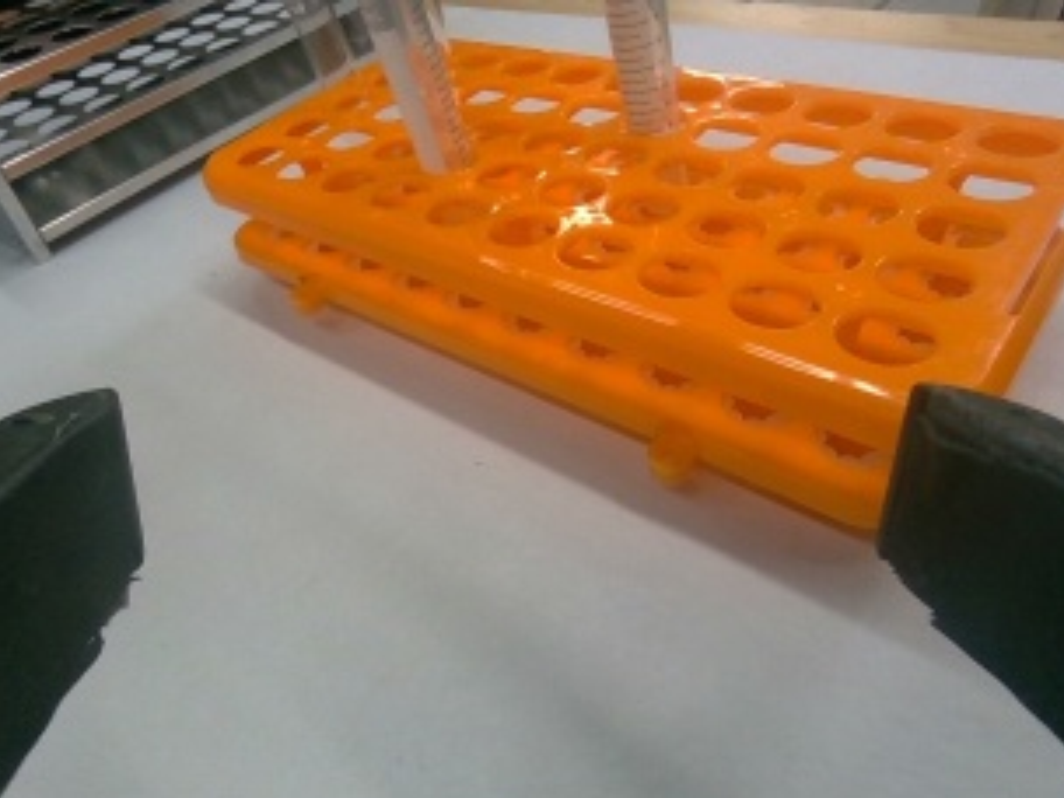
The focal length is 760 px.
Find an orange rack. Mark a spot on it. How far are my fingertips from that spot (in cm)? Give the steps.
Where the fingertips would meet: pixel (514, 464), depth: about 11.2 cm
Orange rack: pixel (719, 278), depth: about 17.3 cm
Ahead = object depth - fingertip depth = 17.3 - 11.2 = 6.1 cm
Right of the fingertips: about 5.2 cm
Down from the fingertips: about -3.9 cm
Total distance = sqrt(ahead^2 + right^2 + down^2) = sqrt(6.1^2 + 5.2^2 + (-3.9)^2) = 8.9 cm
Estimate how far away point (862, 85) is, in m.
0.33
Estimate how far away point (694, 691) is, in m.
0.16
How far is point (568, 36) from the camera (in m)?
0.43
